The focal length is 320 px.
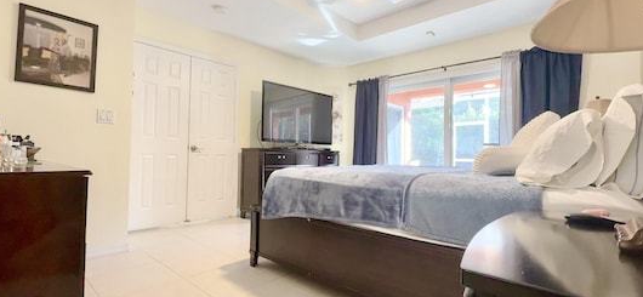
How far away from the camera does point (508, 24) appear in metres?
3.61

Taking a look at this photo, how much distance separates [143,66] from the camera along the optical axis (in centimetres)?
330

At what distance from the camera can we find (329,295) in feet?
6.20

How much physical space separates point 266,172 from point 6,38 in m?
2.53

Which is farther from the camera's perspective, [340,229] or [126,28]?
[126,28]

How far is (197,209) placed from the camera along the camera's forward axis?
12.3ft

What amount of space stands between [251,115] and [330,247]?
2.90 meters

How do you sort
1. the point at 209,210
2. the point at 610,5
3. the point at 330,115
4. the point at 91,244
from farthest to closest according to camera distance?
1. the point at 330,115
2. the point at 209,210
3. the point at 91,244
4. the point at 610,5

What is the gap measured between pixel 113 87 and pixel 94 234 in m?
1.18

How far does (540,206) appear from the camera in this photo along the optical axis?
45.4 inches

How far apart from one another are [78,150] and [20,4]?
1.07 m

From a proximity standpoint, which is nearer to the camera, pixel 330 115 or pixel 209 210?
pixel 209 210

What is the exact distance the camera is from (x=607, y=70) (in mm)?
3101

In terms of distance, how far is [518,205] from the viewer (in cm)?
119

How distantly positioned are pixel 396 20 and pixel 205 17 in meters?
2.20

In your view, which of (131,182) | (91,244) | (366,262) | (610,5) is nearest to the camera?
(610,5)

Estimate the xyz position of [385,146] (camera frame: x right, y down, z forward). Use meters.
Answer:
(0.94, -0.04, 4.76)

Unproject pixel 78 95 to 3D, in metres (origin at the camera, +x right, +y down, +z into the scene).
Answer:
(-1.87, -0.41, 2.43)

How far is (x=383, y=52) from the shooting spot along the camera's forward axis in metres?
4.65

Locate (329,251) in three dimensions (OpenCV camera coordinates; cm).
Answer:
(4, 60, 185)

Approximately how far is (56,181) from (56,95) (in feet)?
5.55

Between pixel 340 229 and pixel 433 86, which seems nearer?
pixel 340 229

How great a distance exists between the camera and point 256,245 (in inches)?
91.8
